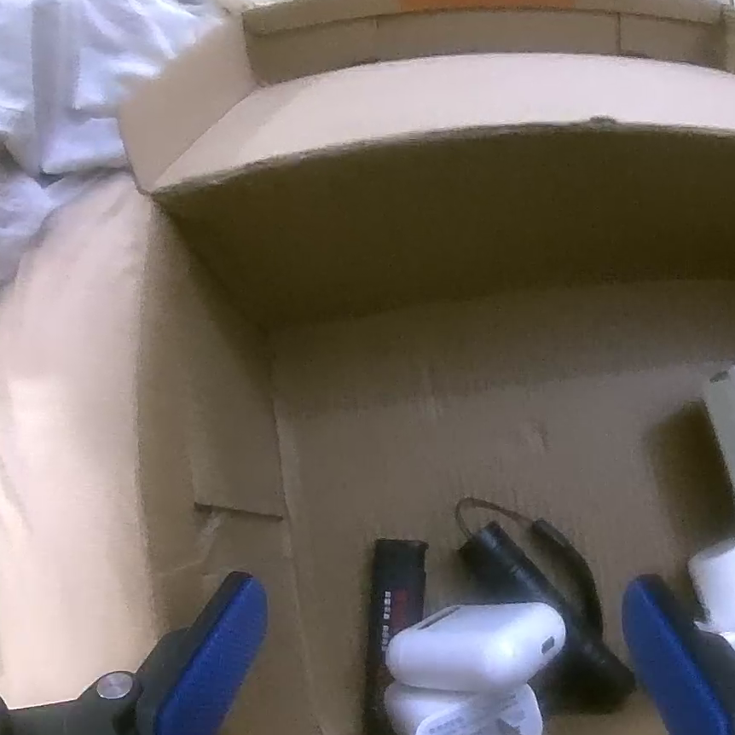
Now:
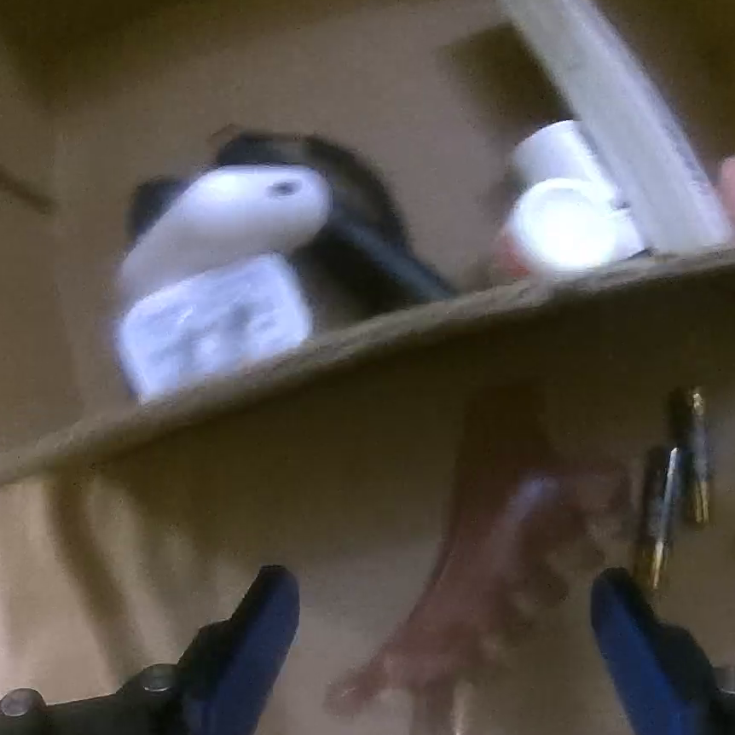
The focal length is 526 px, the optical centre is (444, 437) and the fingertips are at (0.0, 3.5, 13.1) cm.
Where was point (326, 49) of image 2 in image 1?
[550, 419]
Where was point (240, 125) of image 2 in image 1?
[472, 499]
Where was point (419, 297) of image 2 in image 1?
[618, 693]
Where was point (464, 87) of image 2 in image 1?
[660, 476]
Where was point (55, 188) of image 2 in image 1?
[284, 489]
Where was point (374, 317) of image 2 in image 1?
[589, 718]
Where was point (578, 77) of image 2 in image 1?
out of view
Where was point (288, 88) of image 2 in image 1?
[513, 455]
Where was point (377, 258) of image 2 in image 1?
[595, 667]
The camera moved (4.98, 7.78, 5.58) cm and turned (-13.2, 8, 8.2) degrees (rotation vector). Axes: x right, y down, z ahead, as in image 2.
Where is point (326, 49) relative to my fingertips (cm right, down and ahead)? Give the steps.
Same point in image 1: (550, 419)
Lens distortion: too large to triangulate
Depth ≈ 14.5 cm
Right of the camera ≈ -4.2 cm
Down from the camera ≈ -13.7 cm
From the fingertips = (right, down, depth) - fingertips = (-4.2, -13.7, 14.5) - (0.0, 3.5, 13.1) = (-4.2, -17.2, 1.4) cm
If I closed now, would that point be between the fingertips? no
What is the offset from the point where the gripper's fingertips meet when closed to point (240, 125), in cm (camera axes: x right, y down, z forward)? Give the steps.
Same point in image 1: (472, 499)
Lens distortion: too large to triangulate
Depth ≈ 14.4 cm
Right of the camera ≈ -6.8 cm
Down from the camera ≈ -10.4 cm
From the fingertips = (right, down, depth) - fingertips = (-6.8, -10.4, 14.4) - (0.0, 3.5, 13.1) = (-6.8, -13.9, 1.3) cm
If I closed now, would that point be between the fingertips? no
